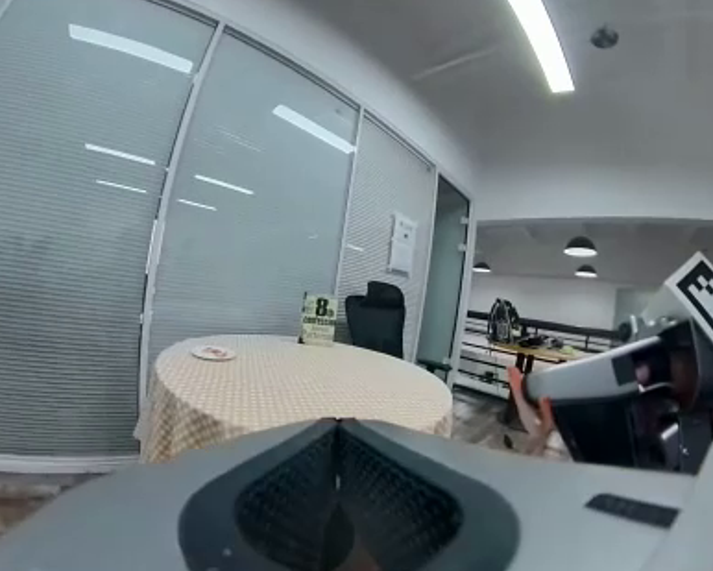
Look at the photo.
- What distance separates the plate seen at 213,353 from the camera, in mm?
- Around 858 mm.
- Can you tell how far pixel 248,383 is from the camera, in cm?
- The depth is 69.1 cm.
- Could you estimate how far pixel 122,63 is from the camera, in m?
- It's roughly 0.792 m from the lens.
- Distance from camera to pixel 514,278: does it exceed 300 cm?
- yes
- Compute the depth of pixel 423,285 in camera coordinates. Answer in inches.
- It's roughly 103.3 in from the lens.
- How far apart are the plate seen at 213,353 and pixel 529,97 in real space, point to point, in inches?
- Somewhere around 157.8 in.
